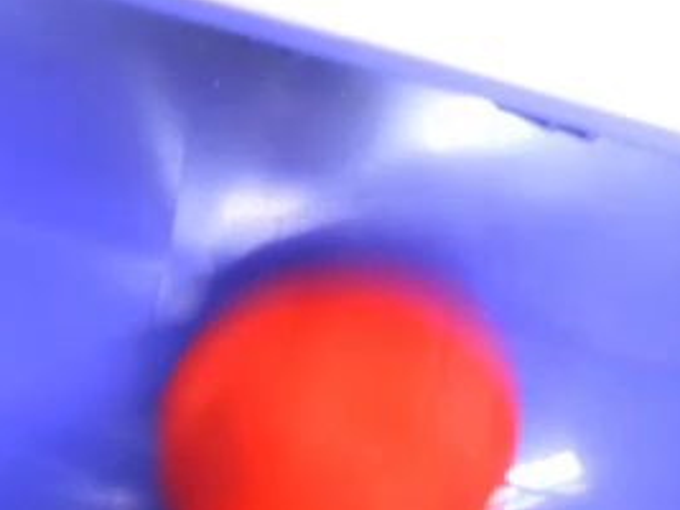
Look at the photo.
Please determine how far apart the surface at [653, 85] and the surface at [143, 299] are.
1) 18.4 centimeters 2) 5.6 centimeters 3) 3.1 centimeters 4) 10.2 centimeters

4) 10.2 centimeters

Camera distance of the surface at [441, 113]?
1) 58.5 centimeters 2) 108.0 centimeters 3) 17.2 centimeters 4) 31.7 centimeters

3) 17.2 centimeters

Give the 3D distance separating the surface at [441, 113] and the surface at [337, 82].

2.0 centimeters

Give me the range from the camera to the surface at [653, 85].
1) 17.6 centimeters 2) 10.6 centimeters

1) 17.6 centimeters

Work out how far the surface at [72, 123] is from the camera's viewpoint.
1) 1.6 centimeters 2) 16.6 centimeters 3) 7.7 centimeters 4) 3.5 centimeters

2) 16.6 centimeters

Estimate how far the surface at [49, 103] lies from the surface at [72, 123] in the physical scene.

0.5 centimeters

